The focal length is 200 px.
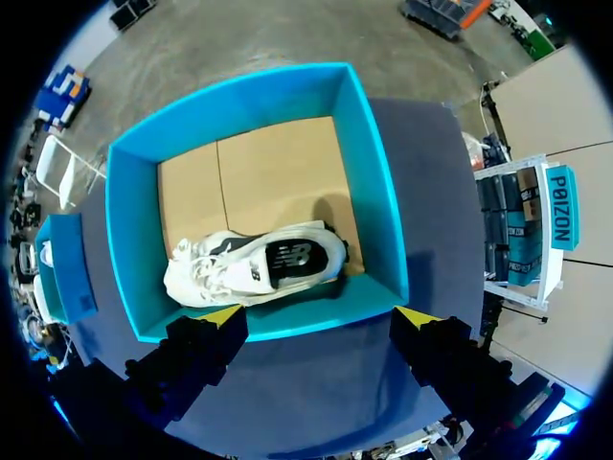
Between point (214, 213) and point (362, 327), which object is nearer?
point (214, 213)

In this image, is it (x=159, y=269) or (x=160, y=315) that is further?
(x=159, y=269)

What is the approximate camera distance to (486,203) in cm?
98.3

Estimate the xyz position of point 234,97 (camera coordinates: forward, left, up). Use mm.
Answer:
(201, 112, 182)

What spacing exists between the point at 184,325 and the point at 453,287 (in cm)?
46.2

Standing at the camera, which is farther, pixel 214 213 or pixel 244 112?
pixel 214 213

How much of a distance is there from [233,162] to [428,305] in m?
0.46

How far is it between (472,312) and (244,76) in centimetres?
64.2

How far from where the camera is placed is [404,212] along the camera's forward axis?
1.127ft

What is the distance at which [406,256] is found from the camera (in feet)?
1.14

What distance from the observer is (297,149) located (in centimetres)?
31.6

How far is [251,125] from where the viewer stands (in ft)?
0.94

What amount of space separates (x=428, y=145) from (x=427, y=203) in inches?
4.96

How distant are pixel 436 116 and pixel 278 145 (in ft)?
1.17

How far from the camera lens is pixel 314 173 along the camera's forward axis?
0.32 meters

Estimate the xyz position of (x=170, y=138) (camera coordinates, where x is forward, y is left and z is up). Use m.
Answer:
(0.231, 0.240, 0.157)

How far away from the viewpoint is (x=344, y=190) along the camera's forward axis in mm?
327

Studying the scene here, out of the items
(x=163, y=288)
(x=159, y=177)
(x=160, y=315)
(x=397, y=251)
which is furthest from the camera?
(x=159, y=177)

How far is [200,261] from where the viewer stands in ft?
0.76

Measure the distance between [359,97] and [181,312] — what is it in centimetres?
43.3

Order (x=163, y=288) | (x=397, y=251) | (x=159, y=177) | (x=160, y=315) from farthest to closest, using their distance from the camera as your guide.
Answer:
(x=159, y=177) > (x=163, y=288) > (x=160, y=315) > (x=397, y=251)

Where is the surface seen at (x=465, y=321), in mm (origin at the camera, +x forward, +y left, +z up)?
(370, -362, -213)

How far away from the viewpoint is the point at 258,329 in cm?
20.0
